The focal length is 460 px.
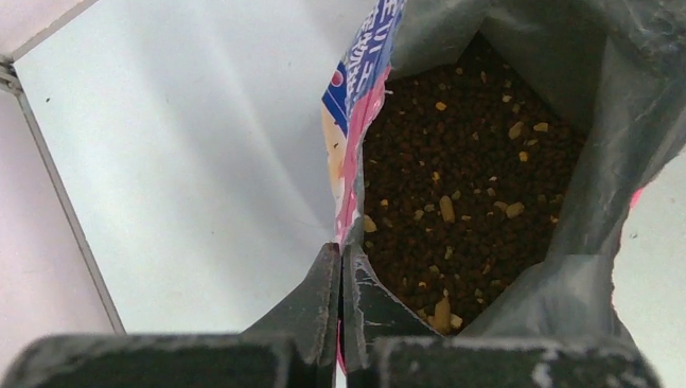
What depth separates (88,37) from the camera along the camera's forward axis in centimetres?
57.0

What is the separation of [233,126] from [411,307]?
0.967 ft

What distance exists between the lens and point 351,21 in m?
0.490

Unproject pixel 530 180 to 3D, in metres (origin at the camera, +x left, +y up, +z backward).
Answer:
(-0.146, 0.010, -0.351)

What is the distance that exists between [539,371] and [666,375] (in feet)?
1.500

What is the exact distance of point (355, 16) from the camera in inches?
19.26

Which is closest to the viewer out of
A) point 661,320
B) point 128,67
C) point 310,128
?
point 661,320

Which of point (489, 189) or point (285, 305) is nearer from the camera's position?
point (285, 305)

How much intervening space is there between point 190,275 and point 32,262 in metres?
0.176

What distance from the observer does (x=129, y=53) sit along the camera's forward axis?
55.1cm

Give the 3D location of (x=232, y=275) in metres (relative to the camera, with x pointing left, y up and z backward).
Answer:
(0.116, -0.086, -0.482)

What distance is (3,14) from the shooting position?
55.9 cm

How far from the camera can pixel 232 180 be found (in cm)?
49.7

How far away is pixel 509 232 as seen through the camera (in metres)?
0.340

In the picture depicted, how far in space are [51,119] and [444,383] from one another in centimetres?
65.7

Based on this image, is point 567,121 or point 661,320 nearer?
point 567,121

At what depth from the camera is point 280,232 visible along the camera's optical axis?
477 mm

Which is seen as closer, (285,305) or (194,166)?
(285,305)

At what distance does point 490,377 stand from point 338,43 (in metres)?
0.490

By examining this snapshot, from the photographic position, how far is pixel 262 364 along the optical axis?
0.110 feet

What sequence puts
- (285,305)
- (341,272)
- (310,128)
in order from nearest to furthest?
1. (285,305)
2. (341,272)
3. (310,128)

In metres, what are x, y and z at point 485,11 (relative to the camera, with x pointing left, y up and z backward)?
(-0.083, 0.107, -0.264)

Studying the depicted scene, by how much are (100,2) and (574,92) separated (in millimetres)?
561
